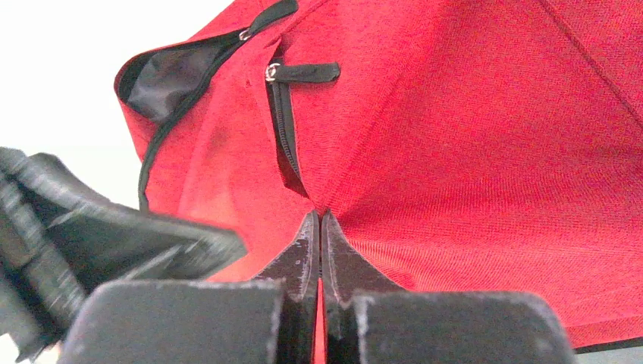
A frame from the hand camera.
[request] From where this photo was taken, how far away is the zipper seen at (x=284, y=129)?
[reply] ~0.178 meters
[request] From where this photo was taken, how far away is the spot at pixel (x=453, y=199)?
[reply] ~0.171 meters
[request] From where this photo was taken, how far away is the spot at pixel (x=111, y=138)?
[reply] ~0.359 meters
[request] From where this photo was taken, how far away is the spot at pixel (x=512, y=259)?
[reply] ~0.167 meters
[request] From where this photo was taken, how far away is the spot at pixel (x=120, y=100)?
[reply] ~0.264 meters
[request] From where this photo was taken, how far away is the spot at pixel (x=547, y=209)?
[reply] ~0.163 meters
